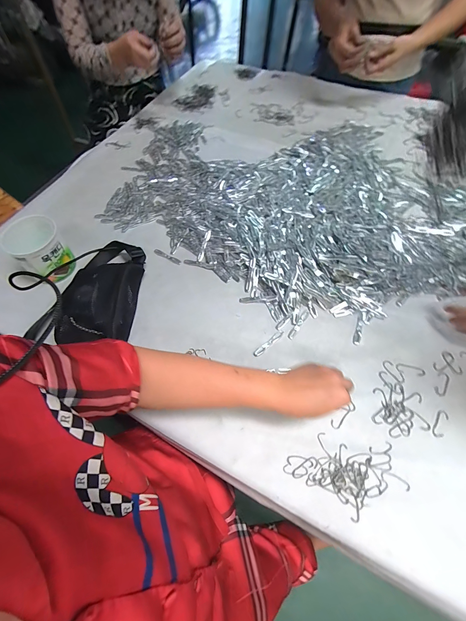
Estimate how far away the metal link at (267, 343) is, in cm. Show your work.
Opposite edges: (254, 356), (282, 331)
Physical size ≈ 6.5 cm
Size in pixels = √((282 - 254)² + (356 - 331)²) = 38 px
Focal length ≈ 270 px
Distance = focal length · physical size / size in pixels = 270 · 6.5 / 38 = 46.2 cm
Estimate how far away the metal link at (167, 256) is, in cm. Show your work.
Opposite edges: (154, 250), (181, 263)
Physical size ≈ 6.4 cm
Size in pixels = √((181 - 154)² + (263 - 250)²) = 30 px
Distance = focal length · physical size / size in pixels = 270 · 6.4 / 30 = 57.6 cm
